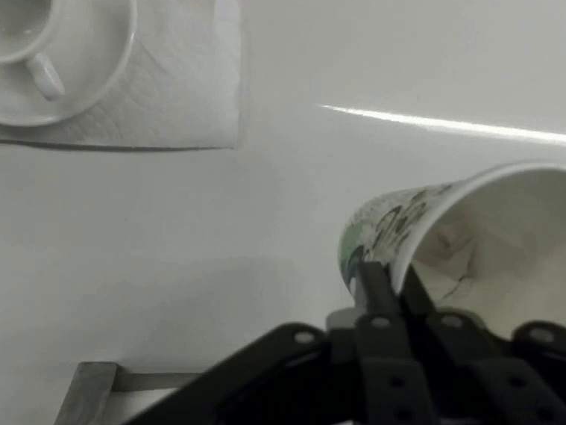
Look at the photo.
the white paper cup at (394, 222) distance to camera (meters): 0.180
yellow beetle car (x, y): Not visible
direct distance point (225, 333)–point (32, 171) (meters): 0.150
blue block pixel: Not found
